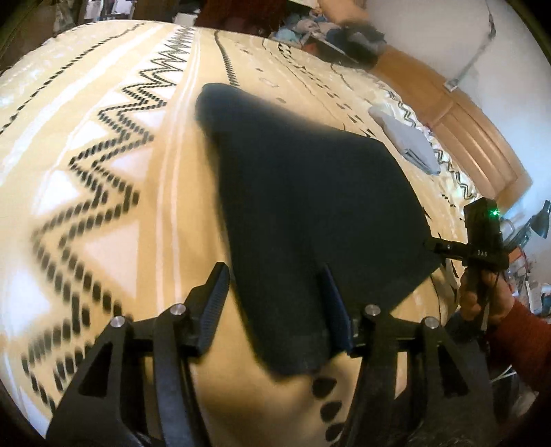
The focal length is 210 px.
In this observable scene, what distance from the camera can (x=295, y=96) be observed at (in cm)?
38.0

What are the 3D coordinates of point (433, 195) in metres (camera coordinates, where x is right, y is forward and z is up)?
(0.473, 0.493, 0.079)

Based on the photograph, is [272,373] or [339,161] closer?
[272,373]

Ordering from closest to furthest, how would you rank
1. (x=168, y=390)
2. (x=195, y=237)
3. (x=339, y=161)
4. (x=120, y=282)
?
(x=168, y=390) → (x=120, y=282) → (x=195, y=237) → (x=339, y=161)

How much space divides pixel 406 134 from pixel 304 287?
0.81 meters

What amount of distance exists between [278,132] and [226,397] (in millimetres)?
205

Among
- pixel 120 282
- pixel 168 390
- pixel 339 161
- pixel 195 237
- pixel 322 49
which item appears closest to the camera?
pixel 168 390

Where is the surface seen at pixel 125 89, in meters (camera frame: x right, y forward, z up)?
(-0.167, 0.160, 0.150)

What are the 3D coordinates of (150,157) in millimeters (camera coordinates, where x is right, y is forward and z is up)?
(-91, 134, 48)

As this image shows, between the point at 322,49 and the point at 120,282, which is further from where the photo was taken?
the point at 322,49

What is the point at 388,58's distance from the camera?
1082 mm

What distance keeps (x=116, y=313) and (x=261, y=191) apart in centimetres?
11.5

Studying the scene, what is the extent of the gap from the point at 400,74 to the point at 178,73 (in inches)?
62.11

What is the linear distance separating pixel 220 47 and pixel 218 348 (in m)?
0.65

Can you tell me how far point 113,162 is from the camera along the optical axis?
4.48 inches

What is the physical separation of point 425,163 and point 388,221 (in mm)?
618

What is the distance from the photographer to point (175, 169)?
139 mm

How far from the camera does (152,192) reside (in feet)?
0.39

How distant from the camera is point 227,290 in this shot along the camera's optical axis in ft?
0.33

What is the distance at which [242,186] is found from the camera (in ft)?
0.45

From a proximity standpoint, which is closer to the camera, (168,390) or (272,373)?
(168,390)

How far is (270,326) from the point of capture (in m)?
0.10

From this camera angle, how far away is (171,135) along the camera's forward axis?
6.16 inches
